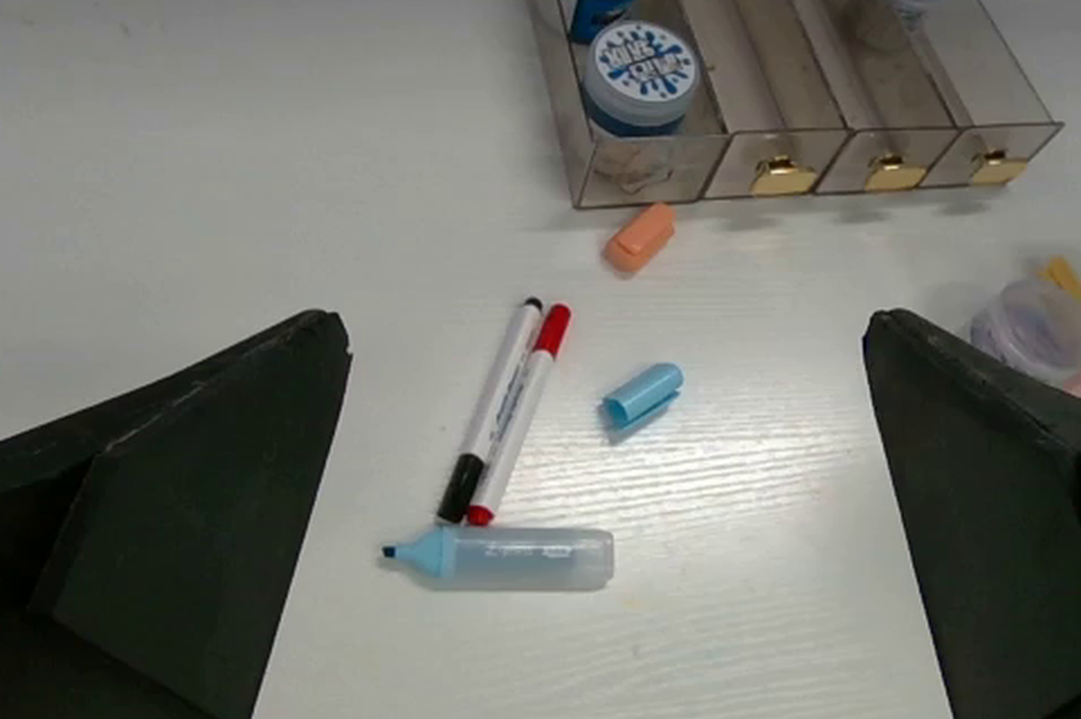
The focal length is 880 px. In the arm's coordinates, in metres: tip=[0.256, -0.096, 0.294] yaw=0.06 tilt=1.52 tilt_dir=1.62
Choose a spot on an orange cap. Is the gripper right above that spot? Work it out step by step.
Orange cap: at (639, 234)
Where the gripper would land: (474, 648)
Gap right in the image ≈ 0.067 m
Gap up in the image ≈ 0.214 m
Image right, in the arm's axes = (cos(yaw), sin(yaw)) = (cos(0.06), sin(0.06)) = (0.998, 0.060)
Image up, in the arm's axes = (-sin(yaw), cos(yaw)) = (-0.060, 0.998)
Move = gap right * image right + gap up * image up = 0.067 * (0.998, 0.060) + 0.214 * (-0.060, 0.998) = (0.054, 0.218) m
New position = tip + move = (0.256, -0.096) + (0.054, 0.218) = (0.310, 0.122) m
Distance to move = sqrt(0.054^2 + 0.218^2) = 0.225 m
Lined up (within 0.02 m)? 0.225 >= 0.02, so no
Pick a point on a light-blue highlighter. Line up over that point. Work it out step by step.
Light-blue highlighter: at (502, 556)
Where the gripper would land: (474, 648)
Gap right in the image ≈ 0.007 m
Gap up in the image ≈ 0.037 m
Image right, in the arm's axes = (cos(yaw), sin(yaw)) = (cos(0.06), sin(0.06)) = (0.998, 0.060)
Image up, in the arm's axes = (-sin(yaw), cos(yaw)) = (-0.060, 0.998)
Move = gap right * image right + gap up * image up = 0.007 * (0.998, 0.060) + 0.037 * (-0.060, 0.998) = (0.005, 0.037) m
New position = tip + move = (0.256, -0.096) + (0.005, 0.037) = (0.261, -0.059) m
Distance to move = sqrt(0.005^2 + 0.037^2) = 0.037 m
Lined up before the move (within 0.02 m)? 0.037 >= 0.02, so no
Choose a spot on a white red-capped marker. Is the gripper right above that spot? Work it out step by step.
White red-capped marker: at (520, 403)
Where the gripper would land: (474, 648)
Gap right in the image ≈ 0.010 m
Gap up in the image ≈ 0.111 m
Image right, in the arm's axes = (cos(yaw), sin(yaw)) = (cos(0.06), sin(0.06)) = (0.998, 0.060)
Image up, in the arm's axes = (-sin(yaw), cos(yaw)) = (-0.060, 0.998)
Move = gap right * image right + gap up * image up = 0.010 * (0.998, 0.060) + 0.111 * (-0.060, 0.998) = (0.003, 0.111) m
New position = tip + move = (0.256, -0.096) + (0.003, 0.111) = (0.259, 0.015) m
Distance to move = sqrt(0.003^2 + 0.111^2) = 0.111 m
Lined up (within 0.02 m)? 0.111 >= 0.02, so no
